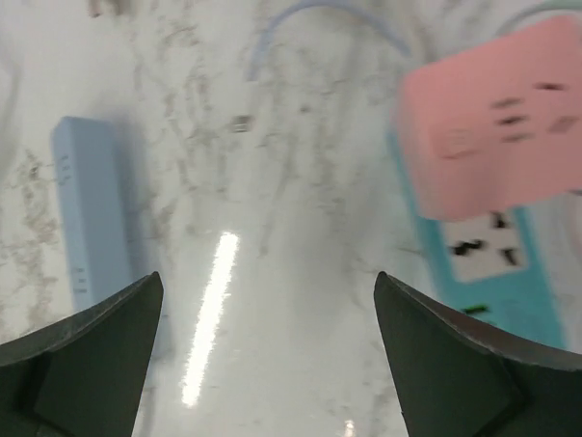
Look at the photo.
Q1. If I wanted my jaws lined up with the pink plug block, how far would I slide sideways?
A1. 80 mm right

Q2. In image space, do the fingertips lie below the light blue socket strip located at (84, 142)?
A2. yes

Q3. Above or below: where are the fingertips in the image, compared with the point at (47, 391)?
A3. above

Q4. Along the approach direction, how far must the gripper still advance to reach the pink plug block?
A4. 37 mm

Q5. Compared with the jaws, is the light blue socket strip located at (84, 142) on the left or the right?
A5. left

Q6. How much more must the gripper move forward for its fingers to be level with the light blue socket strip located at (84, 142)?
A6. 117 mm

